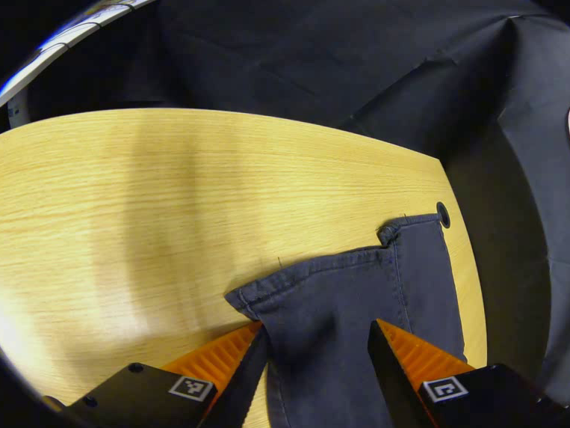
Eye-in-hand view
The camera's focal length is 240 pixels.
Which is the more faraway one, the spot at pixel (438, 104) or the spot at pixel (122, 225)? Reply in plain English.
The spot at pixel (438, 104) is farther.

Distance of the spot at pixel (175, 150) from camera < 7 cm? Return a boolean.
false

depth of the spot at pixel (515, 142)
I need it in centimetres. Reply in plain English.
It's 28 cm away.

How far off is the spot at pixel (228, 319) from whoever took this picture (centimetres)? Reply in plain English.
About 13 cm from the camera.

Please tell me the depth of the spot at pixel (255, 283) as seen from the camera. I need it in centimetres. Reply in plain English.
Looks like 15 cm.

